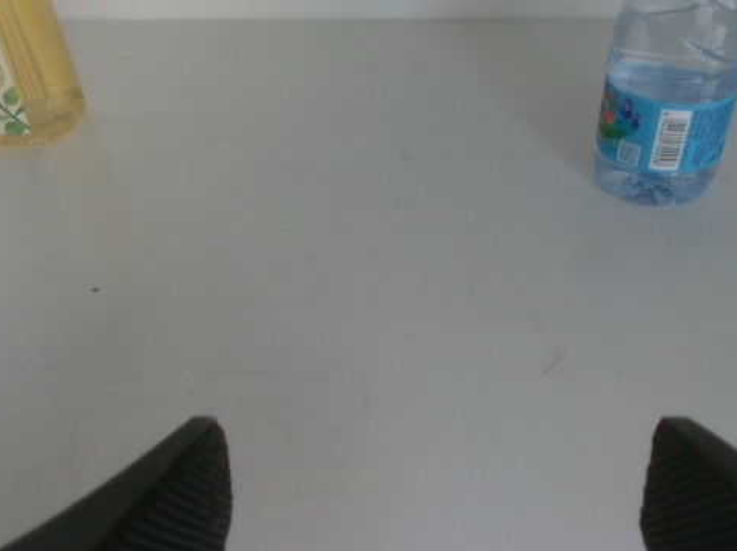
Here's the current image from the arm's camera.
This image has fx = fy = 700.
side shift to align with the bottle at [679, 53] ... 0.117 metres to the right
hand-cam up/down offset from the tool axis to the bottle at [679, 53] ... 0.056 metres up
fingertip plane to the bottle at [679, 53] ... 0.234 metres
